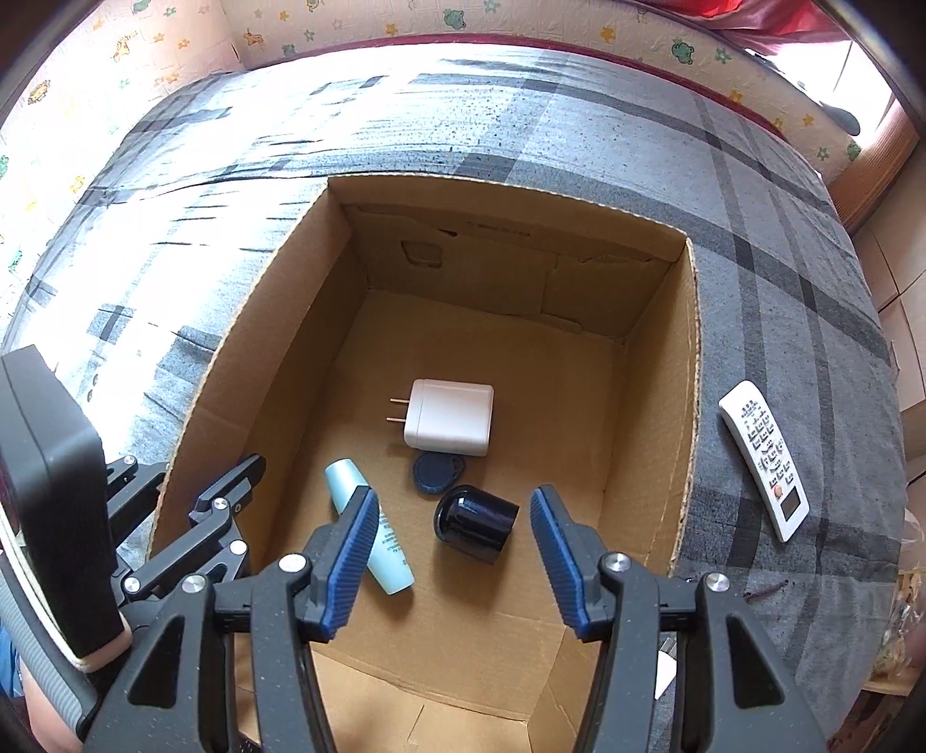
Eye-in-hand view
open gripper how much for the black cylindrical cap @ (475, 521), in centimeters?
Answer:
My estimate is 4.3 cm.
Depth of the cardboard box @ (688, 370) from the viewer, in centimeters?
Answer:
Estimated at 12.9 cm.
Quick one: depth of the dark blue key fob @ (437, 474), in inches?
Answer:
I'd say 8.7 in.
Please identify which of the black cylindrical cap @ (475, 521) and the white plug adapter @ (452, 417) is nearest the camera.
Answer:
The black cylindrical cap, by the look of it.
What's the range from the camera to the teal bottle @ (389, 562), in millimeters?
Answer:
The teal bottle @ (389, 562) sits about 186 mm away.
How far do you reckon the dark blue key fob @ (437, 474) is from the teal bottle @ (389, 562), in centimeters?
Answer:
Around 6.3 cm, point to point.
